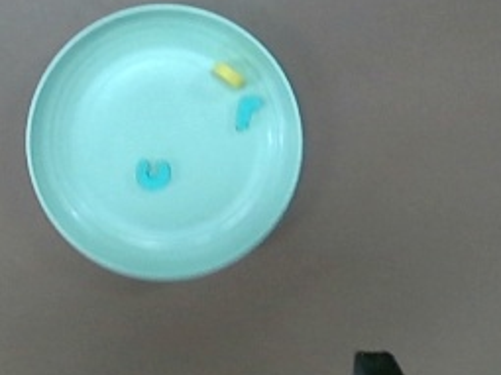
Width-wise, the green plate comes in at 19.7 cm.
The estimated depth of the green plate from the camera is 56.6 cm.
